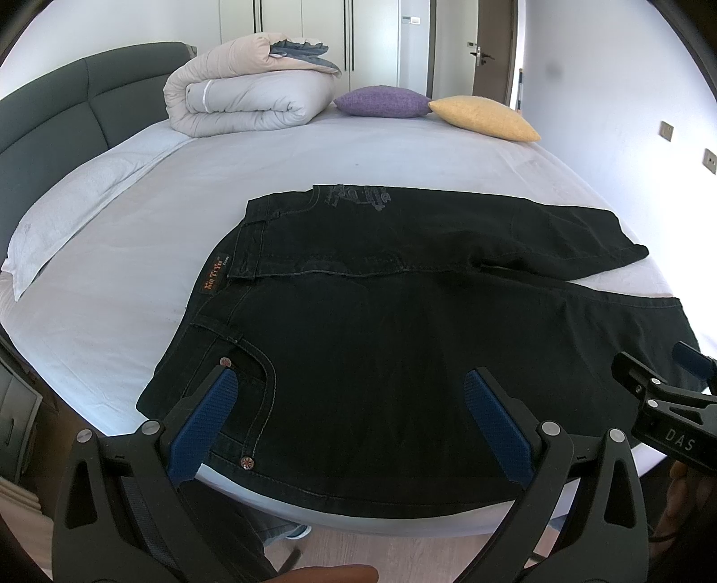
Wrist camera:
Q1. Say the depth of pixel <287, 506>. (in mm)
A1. 131

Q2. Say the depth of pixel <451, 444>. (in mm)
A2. 152

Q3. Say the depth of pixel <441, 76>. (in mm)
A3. 2275

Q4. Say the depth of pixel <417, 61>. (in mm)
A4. 2152

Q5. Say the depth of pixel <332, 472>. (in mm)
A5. 142

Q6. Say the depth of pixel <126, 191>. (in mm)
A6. 475

